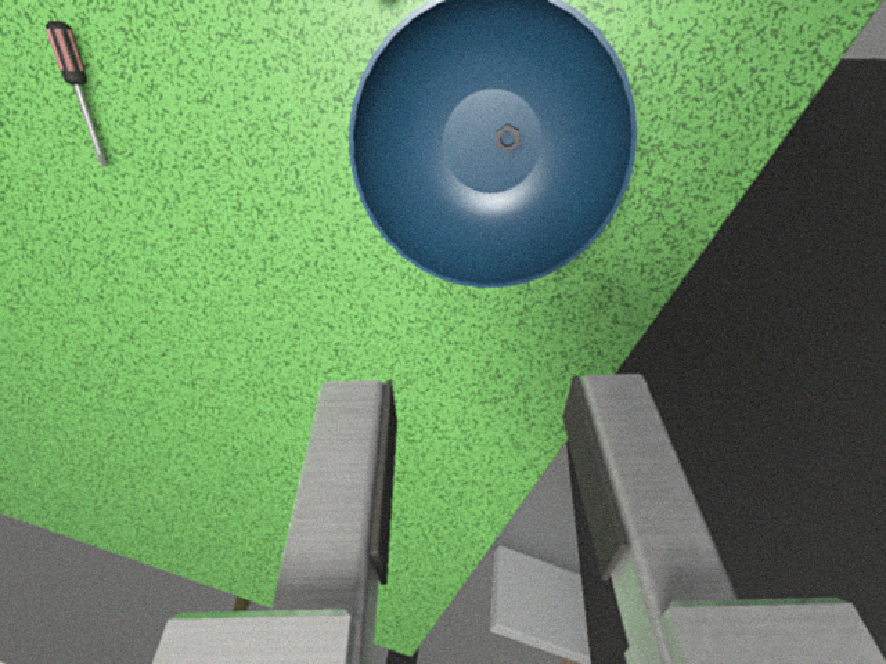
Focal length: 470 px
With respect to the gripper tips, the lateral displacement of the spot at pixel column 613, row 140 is 4.1 in to the right.
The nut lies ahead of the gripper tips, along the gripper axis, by 10.6 in.
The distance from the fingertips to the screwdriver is 16.9 in.
